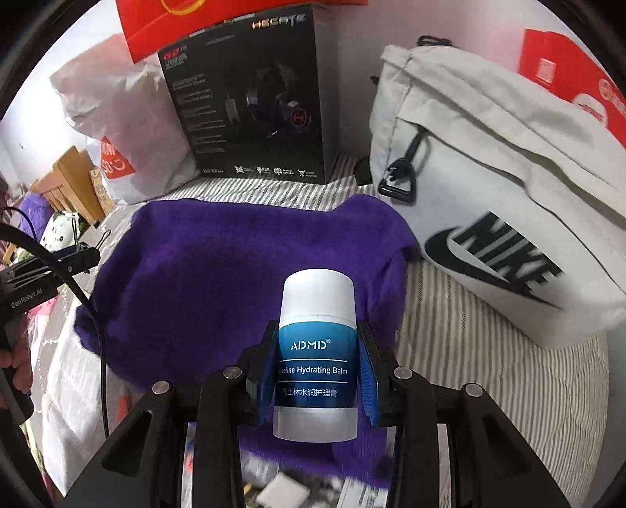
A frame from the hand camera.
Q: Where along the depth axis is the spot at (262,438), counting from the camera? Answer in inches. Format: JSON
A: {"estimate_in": 5.6}
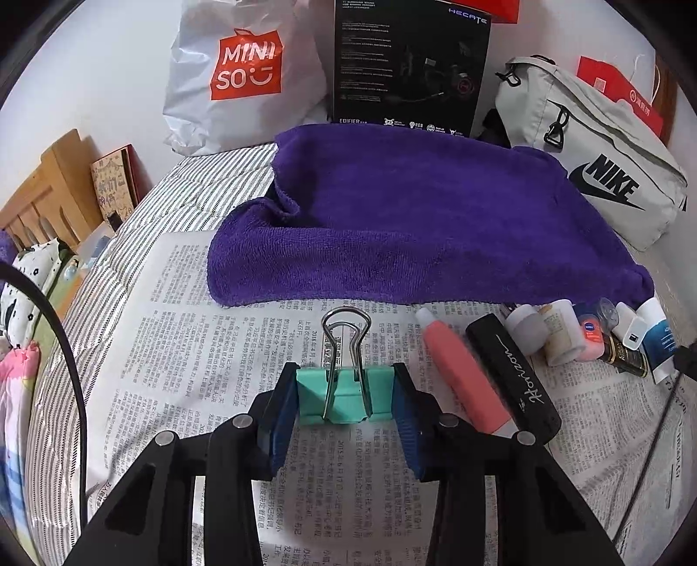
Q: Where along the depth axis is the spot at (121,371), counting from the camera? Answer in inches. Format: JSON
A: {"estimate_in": 4.6}
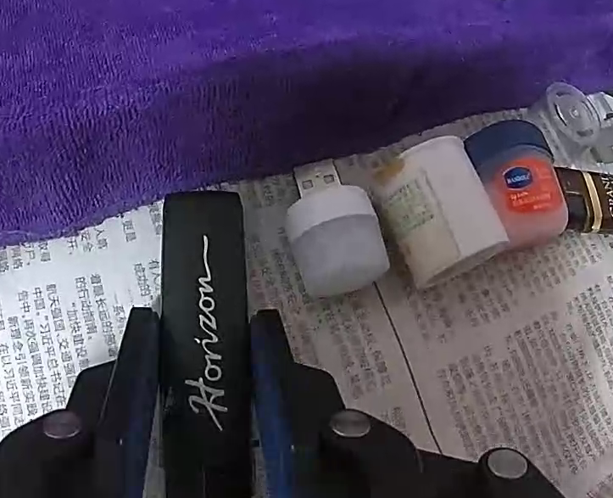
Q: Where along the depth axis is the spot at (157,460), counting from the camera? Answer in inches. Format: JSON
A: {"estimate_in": 4.4}
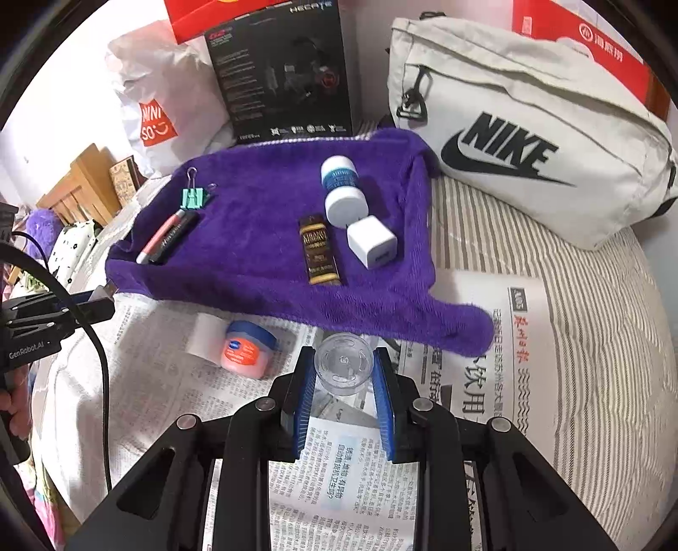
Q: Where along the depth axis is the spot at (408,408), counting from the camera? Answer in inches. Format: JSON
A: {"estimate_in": 3.0}
